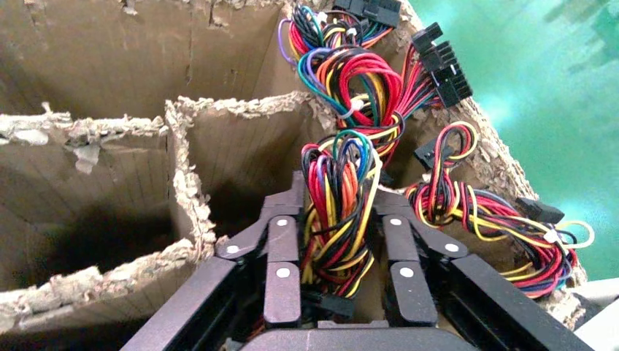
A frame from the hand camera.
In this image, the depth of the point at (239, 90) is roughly 29 cm.
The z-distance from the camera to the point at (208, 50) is 24 cm.
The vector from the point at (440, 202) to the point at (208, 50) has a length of 20 cm.
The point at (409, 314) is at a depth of 7 cm.
